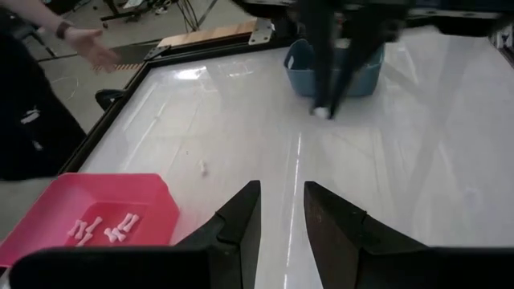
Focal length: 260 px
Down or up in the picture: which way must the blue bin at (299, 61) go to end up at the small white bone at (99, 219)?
down
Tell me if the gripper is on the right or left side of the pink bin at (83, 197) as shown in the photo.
right
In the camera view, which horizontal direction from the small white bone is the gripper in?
right
